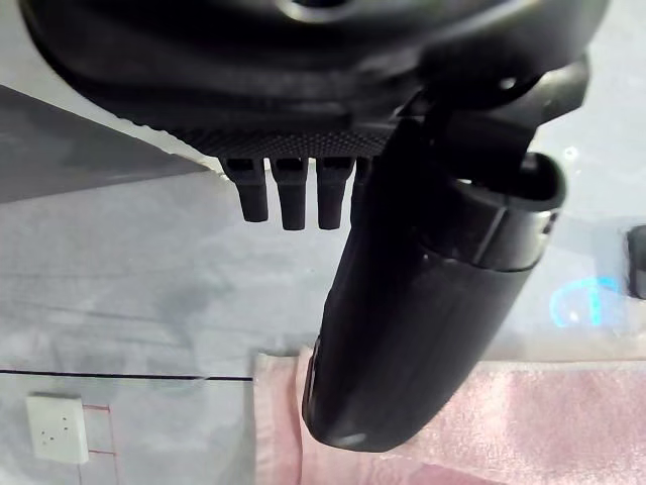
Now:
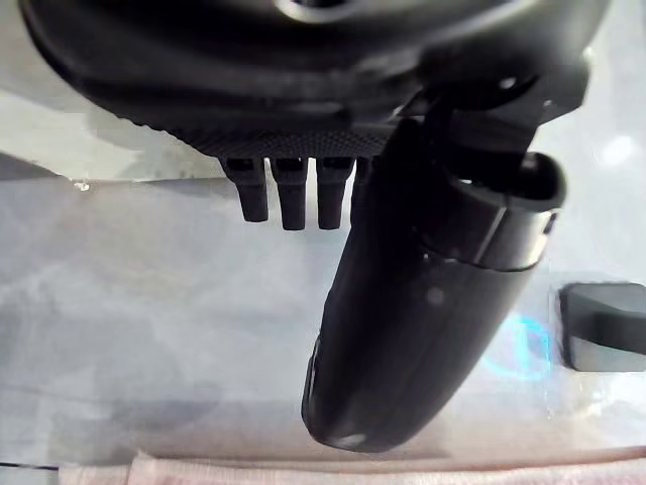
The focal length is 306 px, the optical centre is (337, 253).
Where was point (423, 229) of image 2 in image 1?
on the gripper
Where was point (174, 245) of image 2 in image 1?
hidden
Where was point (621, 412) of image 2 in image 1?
out of view
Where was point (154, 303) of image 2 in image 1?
[289, 259]
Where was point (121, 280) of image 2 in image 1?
[264, 243]
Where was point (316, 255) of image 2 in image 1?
hidden
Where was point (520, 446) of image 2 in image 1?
[587, 361]
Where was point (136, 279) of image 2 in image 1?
[274, 242]
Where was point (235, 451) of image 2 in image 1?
hidden
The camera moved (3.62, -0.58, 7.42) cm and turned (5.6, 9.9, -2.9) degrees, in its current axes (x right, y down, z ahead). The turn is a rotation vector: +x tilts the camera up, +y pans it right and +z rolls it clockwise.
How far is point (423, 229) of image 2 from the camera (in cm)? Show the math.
Match in image 1: it moves with the camera, so can't triangulate
Depth by eye: about 4.8 cm
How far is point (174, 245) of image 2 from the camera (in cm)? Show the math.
Match in image 1: hidden, so can't triangulate
Depth by eye: about 25.1 cm
